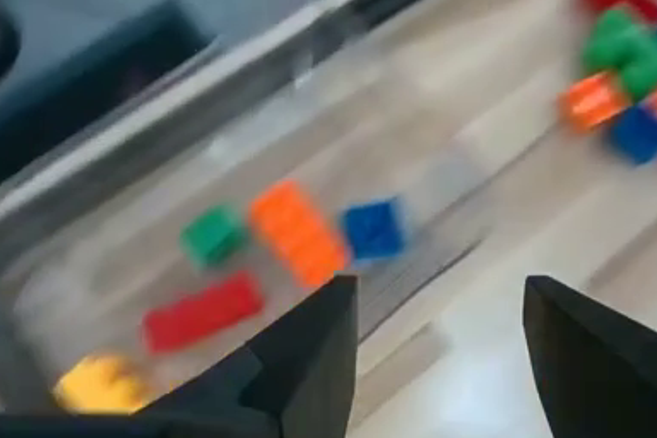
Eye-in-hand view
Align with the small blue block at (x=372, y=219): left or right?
Left.

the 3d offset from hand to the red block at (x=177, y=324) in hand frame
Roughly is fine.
Left 129 mm, down 112 mm and forward 165 mm.

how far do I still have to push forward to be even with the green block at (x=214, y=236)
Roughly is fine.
188 mm.

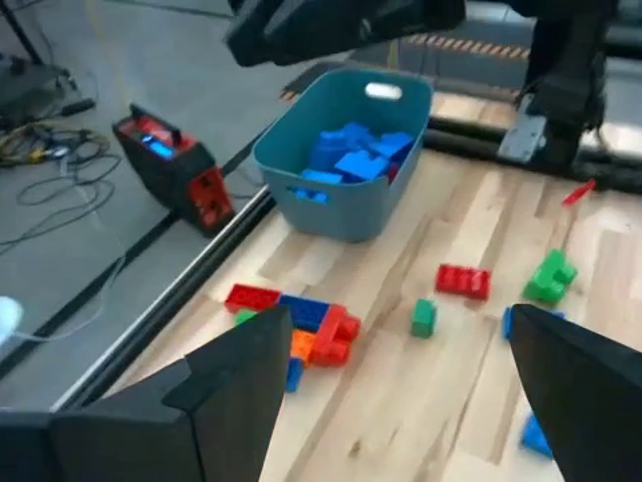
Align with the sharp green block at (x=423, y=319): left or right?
Right.

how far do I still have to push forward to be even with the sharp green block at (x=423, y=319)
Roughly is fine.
323 mm.

